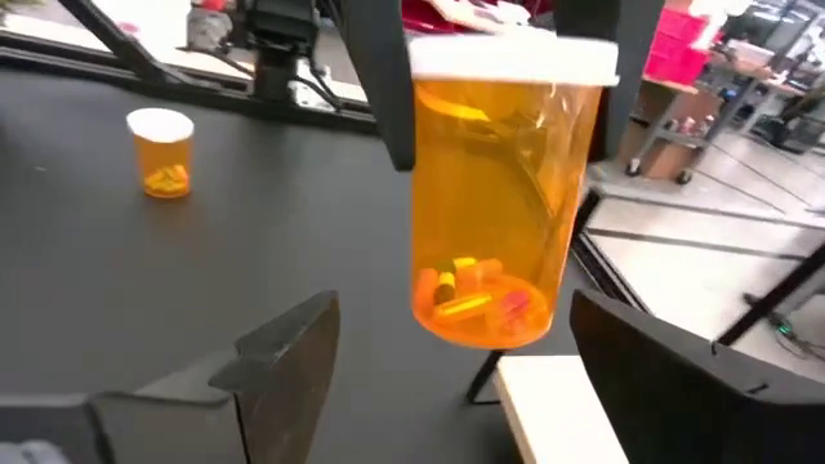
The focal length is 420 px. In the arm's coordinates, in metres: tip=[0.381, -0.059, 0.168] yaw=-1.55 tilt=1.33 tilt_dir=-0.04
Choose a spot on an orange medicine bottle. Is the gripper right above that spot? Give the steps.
Orange medicine bottle: at (500, 193)
Spot straight below the gripper: (455, 304)
Error right in the image ~ -0.003 m
Error up in the image ~ -0.005 m, after correcting for the viewing angle (in raw pixels, the point is above the landing spot)
Image right, in the arm's axes = (cos(yaw), sin(yaw)) = (cos(-1.55), sin(-1.55)) = (0.021, -1.000)
Image up, in the arm's axes = (-sin(yaw), cos(yaw)) = (1.000, 0.021)
Move = error right * image right + error up * image up = -0.003 * (0.021, -1.000) + (-0.005) * (1.000, 0.021) = (-0.005, 0.003) m
Target = tip + move = (0.381, -0.059) + (-0.005, 0.003) = (0.376, -0.056) m
Length of the move = sqrt((-0.005)**2 + 0.003**2) = 0.006 m
Lined up (within 0.02 m)? 0.006 < 0.02, so yes
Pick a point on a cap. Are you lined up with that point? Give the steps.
Cap: at (513, 61)
Spot straight below the gripper: (455, 304)
Error right in the image ~ -0.010 m, after correcting for the viewing angle (in raw pixels, the point is right of the landing spot)
Error up in the image ~ -0.003 m
Image right, in the arm's axes = (cos(yaw), sin(yaw)) = (cos(-1.55), sin(-1.55)) = (0.021, -1.000)
Image up, in the arm's axes = (-sin(yaw), cos(yaw)) = (1.000, 0.021)
Move = error right * image right + error up * image up = -0.010 * (0.021, -1.000) + (-0.003) * (1.000, 0.021) = (-0.003, 0.010) m
Target = tip + move = (0.381, -0.059) + (-0.003, 0.010) = (0.378, -0.049) m
Length of the move = sqrt((-0.003)**2 + 0.010**2) = 0.010 m
Lined up (within 0.02 m)? 0.010 < 0.02, so yes
